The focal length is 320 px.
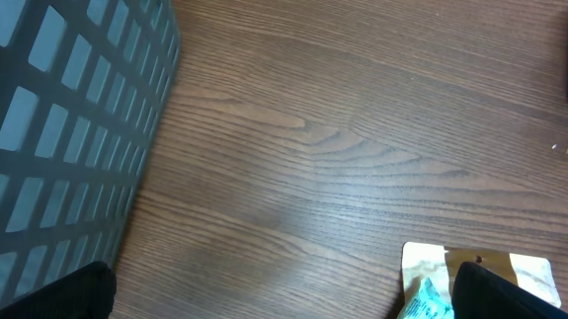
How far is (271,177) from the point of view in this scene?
0.344m

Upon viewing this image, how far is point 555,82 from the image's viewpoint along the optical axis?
1.236ft

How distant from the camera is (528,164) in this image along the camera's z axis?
360 millimetres

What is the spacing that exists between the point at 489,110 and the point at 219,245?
0.337 meters

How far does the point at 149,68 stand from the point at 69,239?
0.148 metres

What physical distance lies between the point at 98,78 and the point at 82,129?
33 mm

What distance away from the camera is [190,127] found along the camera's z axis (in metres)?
0.347

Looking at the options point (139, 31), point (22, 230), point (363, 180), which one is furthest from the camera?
point (363, 180)

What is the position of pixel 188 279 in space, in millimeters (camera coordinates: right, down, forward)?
(-99, 123, 324)

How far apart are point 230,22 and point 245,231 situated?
9.28 inches

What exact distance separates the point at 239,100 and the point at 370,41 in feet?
0.544

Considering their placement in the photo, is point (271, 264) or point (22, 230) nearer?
point (22, 230)

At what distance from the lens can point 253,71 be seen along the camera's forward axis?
0.361 metres

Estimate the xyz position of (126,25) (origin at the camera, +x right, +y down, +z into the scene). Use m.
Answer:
(-0.105, -0.090, 0.213)

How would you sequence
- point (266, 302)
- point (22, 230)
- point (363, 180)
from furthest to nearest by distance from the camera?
1. point (363, 180)
2. point (266, 302)
3. point (22, 230)

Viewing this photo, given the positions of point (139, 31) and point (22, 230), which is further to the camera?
point (139, 31)

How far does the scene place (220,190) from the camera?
339 mm

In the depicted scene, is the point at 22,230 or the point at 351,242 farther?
the point at 351,242

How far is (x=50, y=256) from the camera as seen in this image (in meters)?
0.195

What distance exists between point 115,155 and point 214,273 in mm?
155

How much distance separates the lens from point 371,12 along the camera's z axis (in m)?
0.379

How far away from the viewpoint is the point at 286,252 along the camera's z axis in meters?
0.333

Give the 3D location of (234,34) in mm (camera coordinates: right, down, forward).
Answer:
(-56, -143, 366)
